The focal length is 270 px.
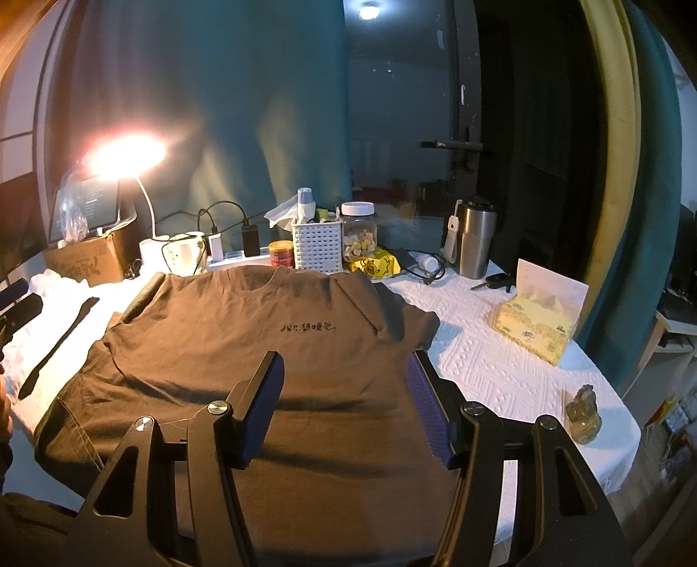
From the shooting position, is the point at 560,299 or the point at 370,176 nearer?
the point at 560,299

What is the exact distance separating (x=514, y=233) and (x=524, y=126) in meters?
0.265

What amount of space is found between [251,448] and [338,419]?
0.204 meters

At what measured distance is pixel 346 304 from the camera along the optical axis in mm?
426

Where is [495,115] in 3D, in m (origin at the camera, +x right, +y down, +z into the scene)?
(0.369, -0.418, 0.488)

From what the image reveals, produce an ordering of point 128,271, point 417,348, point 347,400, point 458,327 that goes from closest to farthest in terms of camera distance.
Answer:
point 347,400
point 417,348
point 458,327
point 128,271

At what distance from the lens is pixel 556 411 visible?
22.3 centimetres

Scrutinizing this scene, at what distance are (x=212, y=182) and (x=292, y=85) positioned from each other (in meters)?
0.279

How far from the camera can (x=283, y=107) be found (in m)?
0.433

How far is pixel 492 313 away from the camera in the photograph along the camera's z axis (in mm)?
414

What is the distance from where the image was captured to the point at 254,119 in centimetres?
44.7

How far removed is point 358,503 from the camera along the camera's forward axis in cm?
17.1

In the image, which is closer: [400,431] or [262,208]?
[400,431]

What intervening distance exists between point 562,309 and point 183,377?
1.700 feet

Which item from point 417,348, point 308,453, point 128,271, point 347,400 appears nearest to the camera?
point 308,453

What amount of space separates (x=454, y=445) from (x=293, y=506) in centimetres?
18.8

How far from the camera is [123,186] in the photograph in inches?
18.87

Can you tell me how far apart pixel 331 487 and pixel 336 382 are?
0.125 m

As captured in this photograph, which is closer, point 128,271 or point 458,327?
point 458,327

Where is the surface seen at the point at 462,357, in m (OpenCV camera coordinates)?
(0.157, 0.095, 0.329)

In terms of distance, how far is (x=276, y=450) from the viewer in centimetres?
21.6

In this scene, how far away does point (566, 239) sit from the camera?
45.3cm

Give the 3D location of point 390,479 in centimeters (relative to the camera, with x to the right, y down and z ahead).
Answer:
(3.9, 16.8, 18.9)
